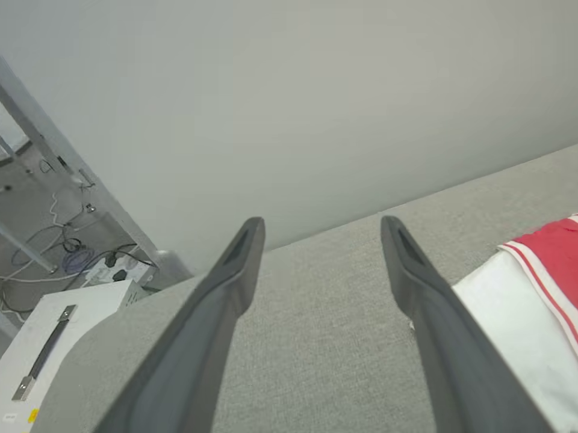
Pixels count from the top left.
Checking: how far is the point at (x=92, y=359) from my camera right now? 342 millimetres, roughly.
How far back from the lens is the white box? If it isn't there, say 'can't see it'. Estimated at 689 millimetres.
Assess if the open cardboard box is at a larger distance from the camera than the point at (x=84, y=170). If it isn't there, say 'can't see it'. can't see it
